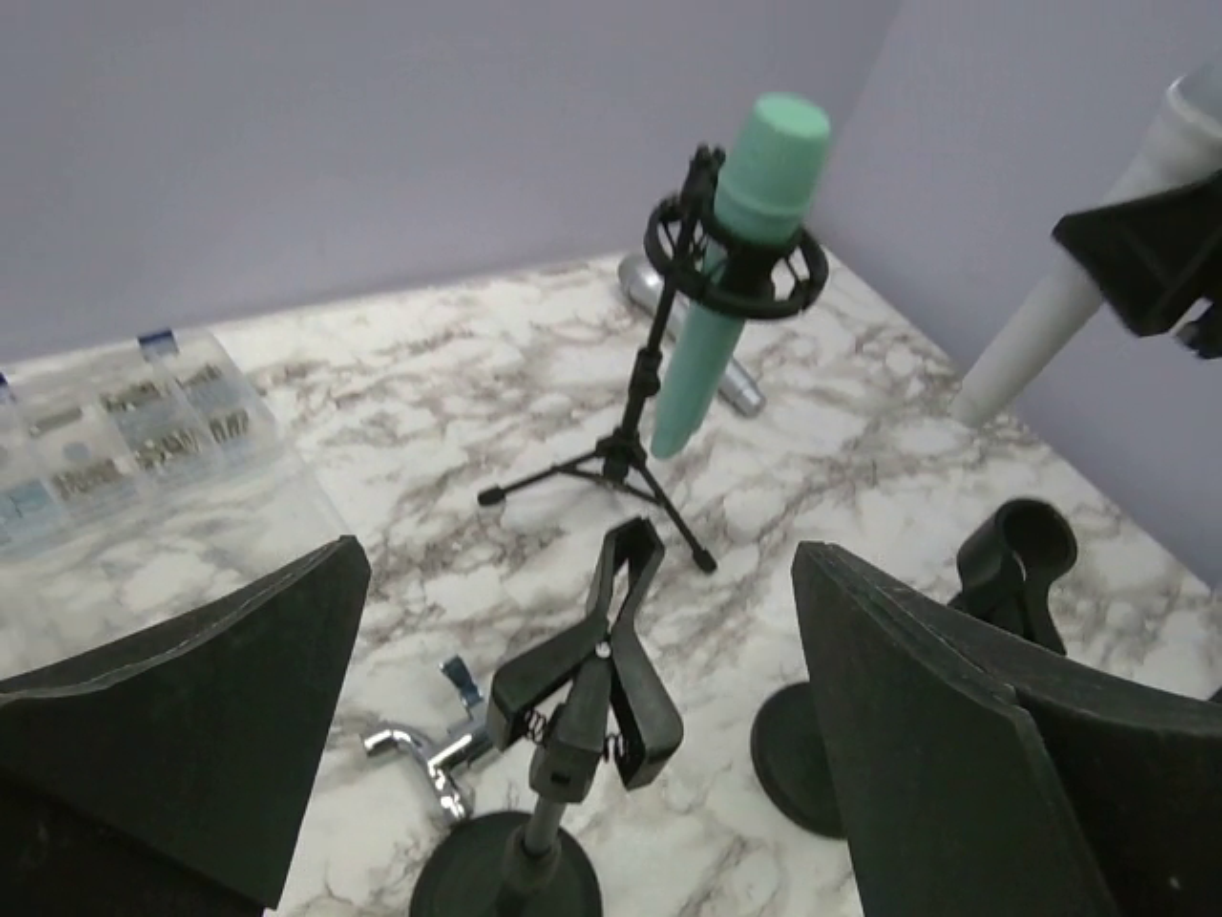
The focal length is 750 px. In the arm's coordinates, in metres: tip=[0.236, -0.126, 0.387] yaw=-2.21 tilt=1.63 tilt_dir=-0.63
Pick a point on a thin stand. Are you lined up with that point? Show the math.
Thin stand: at (604, 658)
Going straight down, the gripper lands at: (540, 706)
Error right in the image ≈ 0.016 m
Error up in the image ≈ 0.015 m
Image right, in the arm's axes = (cos(yaw), sin(yaw)) = (cos(-2.21), sin(-2.21)) = (-0.597, -0.803)
Image up, in the arm's axes = (-sin(yaw), cos(yaw)) = (0.803, -0.597)
Move = error right × image right + error up × image up = 0.016 × (-0.597, -0.803) + 0.015 × (0.803, -0.597) = (0.002, -0.022) m
Goal = tip + move = (0.236, -0.126) + (0.002, -0.022) = (0.238, -0.148) m
Length of the move = √(0.002² + (-0.022)²) = 0.022 m
Lined up (within 0.02 m)? 0.022 ≥ 0.02, so no
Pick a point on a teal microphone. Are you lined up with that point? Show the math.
Teal microphone: at (774, 163)
Going straight down, the gripper lands at: (540, 706)
Error right in the image ≈ 0.081 m
Error up in the image ≈ 0.232 m
Image right, in the arm's axes = (cos(yaw), sin(yaw)) = (cos(-2.21), sin(-2.21)) = (-0.597, -0.803)
Image up, in the arm's axes = (-sin(yaw), cos(yaw)) = (0.803, -0.597)
Move = error right × image right + error up × image up = 0.081 × (-0.597, -0.803) + 0.232 × (0.803, -0.597) = (0.138, -0.204) m
Goal = tip + move = (0.236, -0.126) + (0.138, -0.204) = (0.374, -0.330) m
Length of the move = √(0.138² + (-0.204)²) = 0.246 m
Lined up (within 0.02 m)? 0.246 ≥ 0.02, so no
